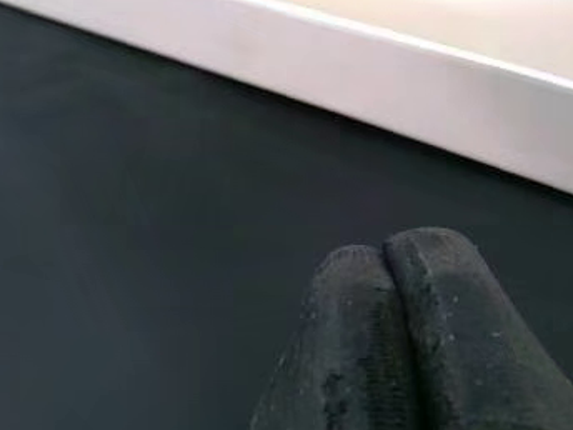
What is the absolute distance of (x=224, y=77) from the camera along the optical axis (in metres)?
0.214

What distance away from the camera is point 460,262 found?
0.242 feet

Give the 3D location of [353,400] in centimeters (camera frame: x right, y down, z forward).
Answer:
(0.6, 1.5, 5.7)

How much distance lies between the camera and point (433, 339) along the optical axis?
0.063m

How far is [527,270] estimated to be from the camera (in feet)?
0.484

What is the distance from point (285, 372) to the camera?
65mm

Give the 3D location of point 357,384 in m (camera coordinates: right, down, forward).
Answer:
(0.006, 0.014, 0.058)

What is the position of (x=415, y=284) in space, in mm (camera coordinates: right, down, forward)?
(14, 7, 72)

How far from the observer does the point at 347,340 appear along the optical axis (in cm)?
6.3

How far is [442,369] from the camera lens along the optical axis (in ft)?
0.196

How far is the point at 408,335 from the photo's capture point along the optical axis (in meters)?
0.067

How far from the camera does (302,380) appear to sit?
61 millimetres
